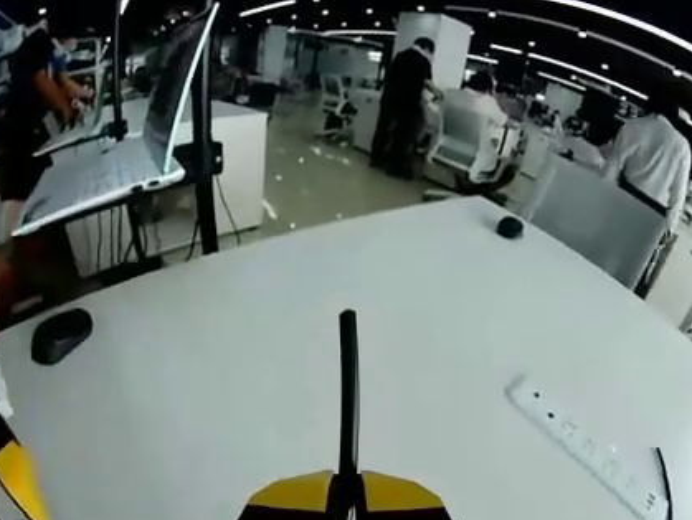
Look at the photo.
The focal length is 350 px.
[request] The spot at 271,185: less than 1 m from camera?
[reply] no
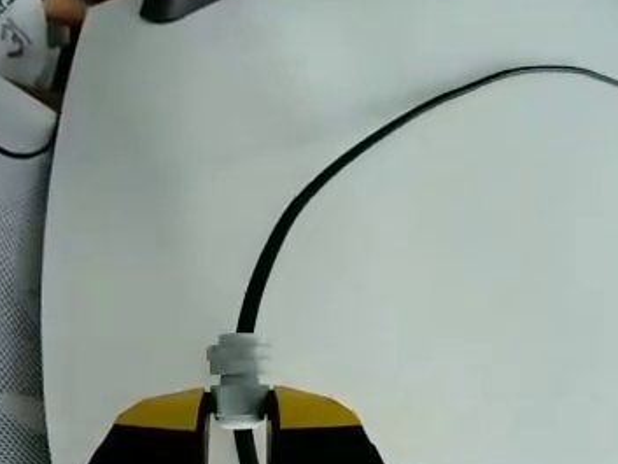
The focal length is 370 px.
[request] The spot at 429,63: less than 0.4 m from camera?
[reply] yes
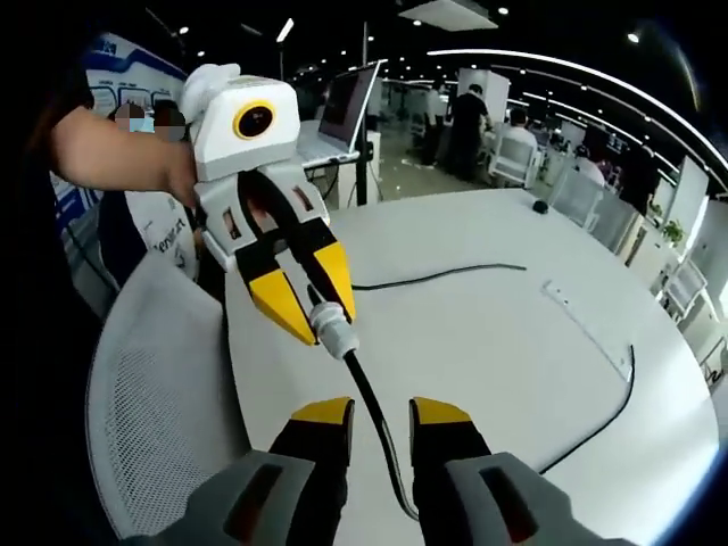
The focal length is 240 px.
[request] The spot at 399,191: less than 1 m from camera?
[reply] no
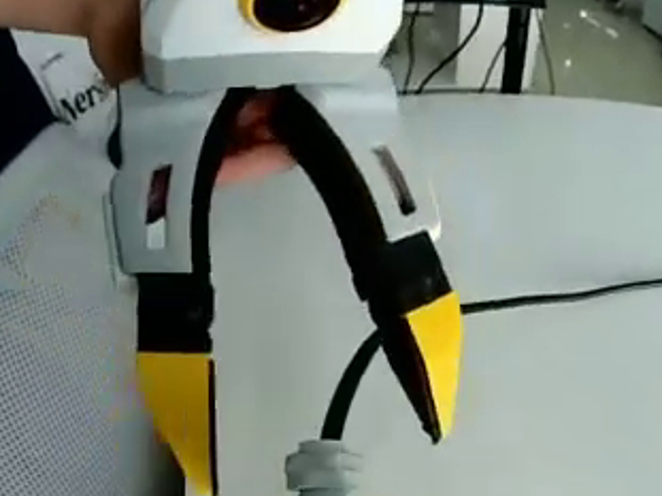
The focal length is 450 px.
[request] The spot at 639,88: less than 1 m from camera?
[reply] no
